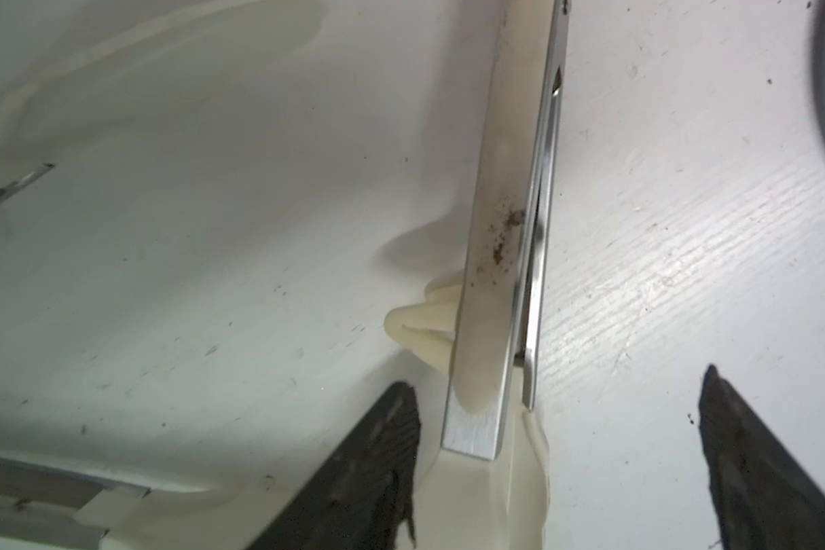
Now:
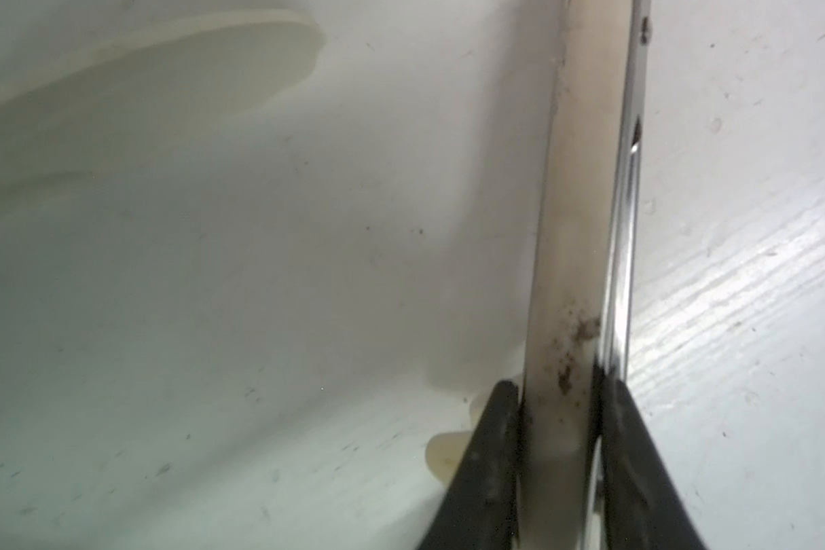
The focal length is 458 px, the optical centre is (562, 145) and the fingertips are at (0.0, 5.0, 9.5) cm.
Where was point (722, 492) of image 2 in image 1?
[646, 352]
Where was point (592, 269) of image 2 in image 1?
[521, 174]
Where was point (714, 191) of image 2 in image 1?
[633, 123]
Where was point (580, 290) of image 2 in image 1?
[512, 189]
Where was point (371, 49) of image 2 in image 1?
[360, 16]
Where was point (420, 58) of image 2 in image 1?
[399, 22]
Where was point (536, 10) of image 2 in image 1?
out of view
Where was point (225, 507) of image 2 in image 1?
[262, 378]
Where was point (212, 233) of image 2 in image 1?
[240, 163]
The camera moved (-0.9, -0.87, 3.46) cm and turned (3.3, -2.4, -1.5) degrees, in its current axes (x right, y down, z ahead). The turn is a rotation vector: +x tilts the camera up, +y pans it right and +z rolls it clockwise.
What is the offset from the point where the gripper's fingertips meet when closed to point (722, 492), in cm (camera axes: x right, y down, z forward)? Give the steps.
Same point in image 1: (646, 352)
Lens distortion: small
Without the rotation = (646, 352) rotated by (-3.3, 2.4, 1.5) degrees = (663, 389)
Shift in y = 389 - 492 = -103 px
Pixels from centre = 389 - 145 = 244 px
Depth = (focal length * move down - pixels from centre * move ahead) / shift = (458 * (-0.87) - 244 * 3.46) / (-103) = (-398.46 - 844.24) / (-103) = -1242.7 / (-103) = 12.1 cm
Right of the camera ≈ 4.2 cm
Down from the camera ≈ 8.6 cm
Offset = (right, down, depth) - fingertips = (4.2, 8.6, 12.1) - (0.0, 5.0, 9.5) = (4.2, 3.6, 2.6) cm
If I closed now, would that point be between the fingertips? no
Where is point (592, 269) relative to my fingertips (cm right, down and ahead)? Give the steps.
Same point in image 1: (521, 174)
Lens distortion: small
Without the rotation = (521, 174) rotated by (-3.3, 2.4, 1.5) degrees = (539, 200)
Shift in y = 200 - 269 = -69 px
Pixels from centre = 200 - 145 = 55 px
Depth = (focal length * move down - pixels from centre * move ahead) / shift = (458 * (-0.87) - 55 * 3.46) / (-69) = (-398.46 - 190.3) / (-69) = -588.76 / (-69) = 8.5 cm
Right of the camera = (x - centre x) * depth / focal length = (592 - 562) * 8.5 / 458 = 0.6 cm
Down from the camera = (y - centre y) * depth / focal length = (269 - 145) * 8.5 / 458 = 2.3 cm
Offset = (right, down, depth) - fingertips = (0.6, 2.3, 8.5) - (0.0, 5.0, 9.5) = (0.6, -2.7, -1.0) cm
If I closed now, would that point be between the fingertips? no
